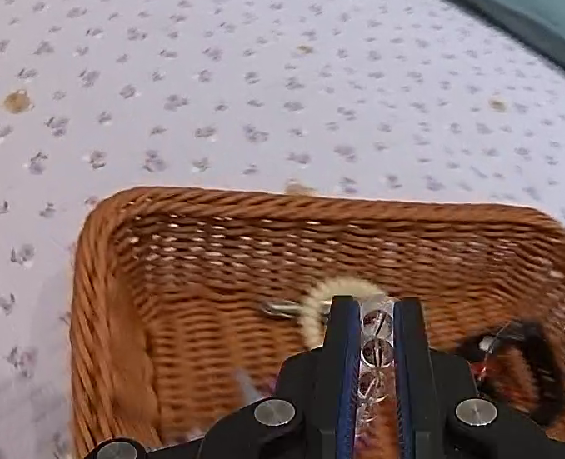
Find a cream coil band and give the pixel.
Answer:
(318, 296)

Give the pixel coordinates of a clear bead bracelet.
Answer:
[377,346]

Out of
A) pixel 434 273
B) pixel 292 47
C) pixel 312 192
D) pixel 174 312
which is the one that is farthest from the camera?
pixel 292 47

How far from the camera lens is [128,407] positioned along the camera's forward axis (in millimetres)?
188

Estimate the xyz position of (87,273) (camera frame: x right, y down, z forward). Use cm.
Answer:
(-7.8, 1.8, 19.4)

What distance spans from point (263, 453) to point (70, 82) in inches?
13.24

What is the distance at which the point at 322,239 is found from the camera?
10.38 inches

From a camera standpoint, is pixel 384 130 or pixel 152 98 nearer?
pixel 152 98

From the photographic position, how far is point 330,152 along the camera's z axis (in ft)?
1.25

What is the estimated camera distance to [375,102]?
0.46m

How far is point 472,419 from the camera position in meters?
0.08

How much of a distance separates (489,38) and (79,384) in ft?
2.15

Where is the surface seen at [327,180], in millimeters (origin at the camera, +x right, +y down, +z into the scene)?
(32, -34, 359)

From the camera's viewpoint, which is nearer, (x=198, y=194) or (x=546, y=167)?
(x=198, y=194)

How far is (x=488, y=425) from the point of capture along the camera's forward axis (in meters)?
0.07

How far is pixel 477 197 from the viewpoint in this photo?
1.314 ft

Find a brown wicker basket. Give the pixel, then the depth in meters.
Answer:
[308,210], 0.254 meters

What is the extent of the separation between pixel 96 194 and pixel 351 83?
270mm

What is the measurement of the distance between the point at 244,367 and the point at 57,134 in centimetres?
19.2

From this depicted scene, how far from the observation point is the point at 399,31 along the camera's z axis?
568mm
